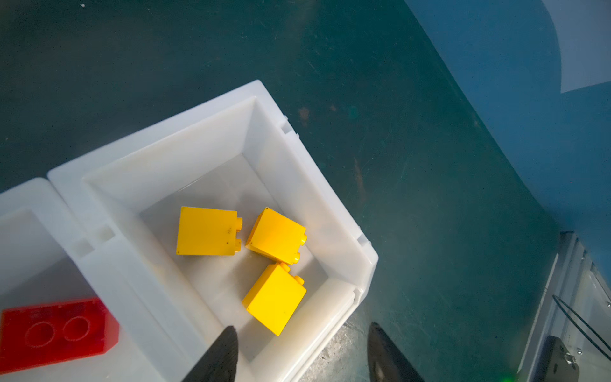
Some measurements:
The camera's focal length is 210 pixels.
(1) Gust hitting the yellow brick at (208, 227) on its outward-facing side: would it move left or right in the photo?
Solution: right
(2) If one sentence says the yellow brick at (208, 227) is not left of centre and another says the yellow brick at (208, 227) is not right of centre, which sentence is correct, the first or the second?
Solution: the second
